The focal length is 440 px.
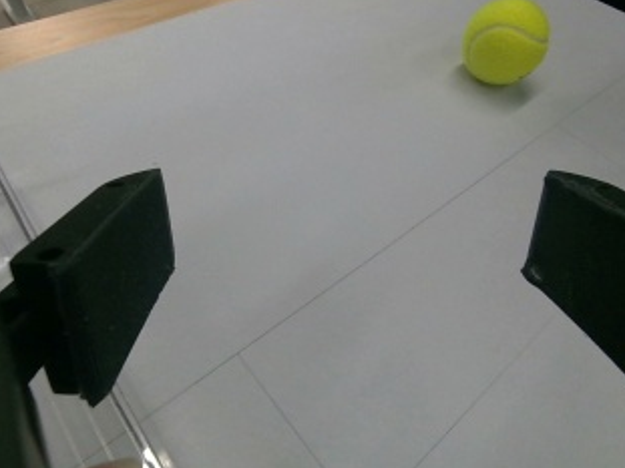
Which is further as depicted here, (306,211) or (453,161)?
(453,161)

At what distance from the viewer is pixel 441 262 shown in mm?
255

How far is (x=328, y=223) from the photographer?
26.4cm

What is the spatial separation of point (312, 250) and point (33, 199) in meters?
0.169

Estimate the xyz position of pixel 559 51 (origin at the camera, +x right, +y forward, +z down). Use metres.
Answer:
(0.242, 0.415, -0.179)

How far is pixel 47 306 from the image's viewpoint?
6.6 centimetres

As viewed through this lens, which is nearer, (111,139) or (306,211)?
(306,211)

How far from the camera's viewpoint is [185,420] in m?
0.190

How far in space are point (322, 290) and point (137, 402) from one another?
103 mm

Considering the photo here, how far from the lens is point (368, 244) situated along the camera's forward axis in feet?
0.846

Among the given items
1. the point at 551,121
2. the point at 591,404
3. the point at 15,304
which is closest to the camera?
the point at 15,304

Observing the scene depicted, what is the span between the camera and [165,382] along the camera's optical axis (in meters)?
0.199

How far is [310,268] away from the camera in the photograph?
9.59 inches

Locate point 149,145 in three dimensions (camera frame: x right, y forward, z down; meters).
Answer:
(-0.109, 0.292, -0.059)

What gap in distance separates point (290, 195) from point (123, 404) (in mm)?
146

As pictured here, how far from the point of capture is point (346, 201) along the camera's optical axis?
27.6 cm

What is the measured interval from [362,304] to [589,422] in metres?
0.122

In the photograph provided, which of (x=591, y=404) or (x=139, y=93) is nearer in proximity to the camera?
(x=591, y=404)

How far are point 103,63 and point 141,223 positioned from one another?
1.056ft

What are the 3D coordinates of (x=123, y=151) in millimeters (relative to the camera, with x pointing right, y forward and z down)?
(-124, 287, -54)

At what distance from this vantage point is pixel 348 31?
40.5cm

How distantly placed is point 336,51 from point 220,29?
0.350 ft

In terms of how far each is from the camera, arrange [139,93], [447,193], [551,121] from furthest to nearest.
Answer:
[551,121] > [139,93] > [447,193]
